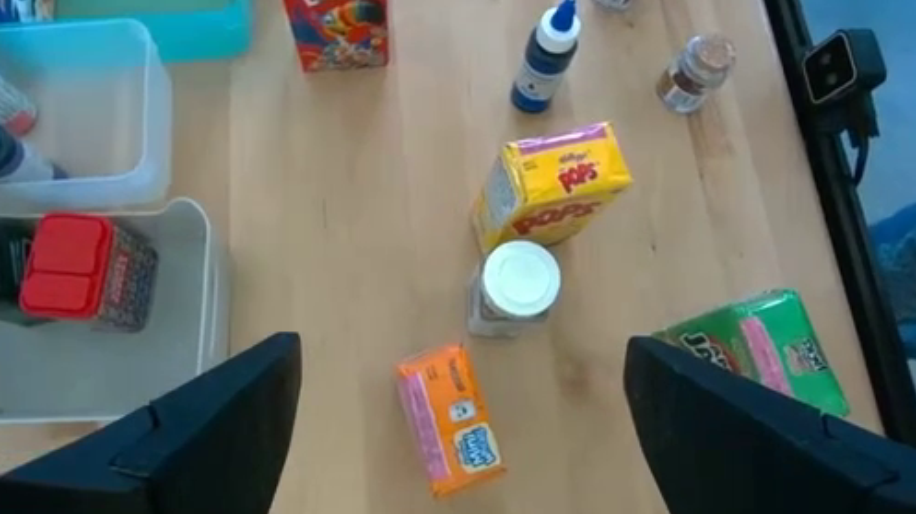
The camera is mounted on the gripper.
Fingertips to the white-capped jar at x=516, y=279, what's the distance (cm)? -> approximately 24.1 cm
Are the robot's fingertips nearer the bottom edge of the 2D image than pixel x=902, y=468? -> no
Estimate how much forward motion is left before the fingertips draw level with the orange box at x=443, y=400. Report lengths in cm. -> approximately 16.8 cm
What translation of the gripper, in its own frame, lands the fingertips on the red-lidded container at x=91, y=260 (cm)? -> 20.5 cm left, 7.2 cm down, 24.6 cm forward
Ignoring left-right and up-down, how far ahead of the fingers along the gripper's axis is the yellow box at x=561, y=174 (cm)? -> approximately 24.1 cm
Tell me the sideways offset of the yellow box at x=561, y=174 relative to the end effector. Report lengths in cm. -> 7.8 cm right
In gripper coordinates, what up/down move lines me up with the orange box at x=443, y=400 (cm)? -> 12.0 cm down
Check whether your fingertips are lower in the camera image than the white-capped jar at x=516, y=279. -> yes
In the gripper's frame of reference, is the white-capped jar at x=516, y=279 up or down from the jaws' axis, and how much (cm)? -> 7.4 cm down
